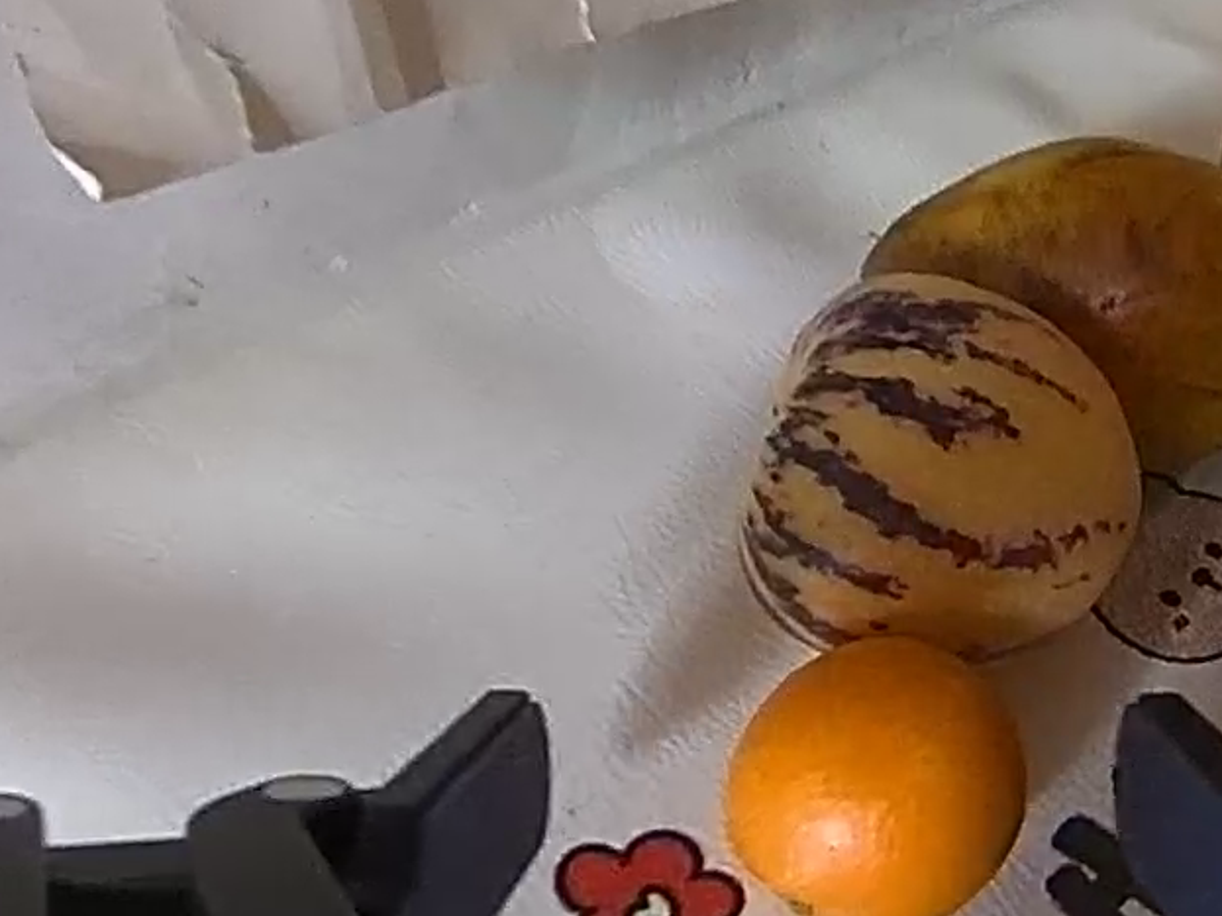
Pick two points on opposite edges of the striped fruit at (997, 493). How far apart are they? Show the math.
Physical span ≈ 4.8 cm
Endpoints: (768, 429), (1133, 531)
Span in pixels = √((1133 - 768)² + (531 - 429)²) = 379 px
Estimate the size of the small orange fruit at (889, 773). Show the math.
Physical span ≈ 3.4 cm
Endpoints: (789, 902), (973, 667)
Span in pixels = √((973 - 789)² + (902 - 667)²) = 298 px
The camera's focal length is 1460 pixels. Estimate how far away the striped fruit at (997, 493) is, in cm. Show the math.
Depth = focal length · physical span / span in pixels = 1460 · 4.8 / 379 = 18.5 cm
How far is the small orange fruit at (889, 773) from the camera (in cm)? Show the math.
Depth = focal length · physical span / span in pixels = 1460 · 3.4 / 298 = 16.7 cm
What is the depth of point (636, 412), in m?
0.231
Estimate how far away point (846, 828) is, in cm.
15.3
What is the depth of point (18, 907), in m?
0.076
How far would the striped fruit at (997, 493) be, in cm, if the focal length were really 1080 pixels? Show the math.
Depth = focal length · physical span / span in pixels = 1080 · 4.8 / 379 = 13.7 cm
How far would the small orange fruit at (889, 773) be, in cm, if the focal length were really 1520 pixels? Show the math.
Depth = focal length · physical span / span in pixels = 1520 · 3.4 / 298 = 17.3 cm
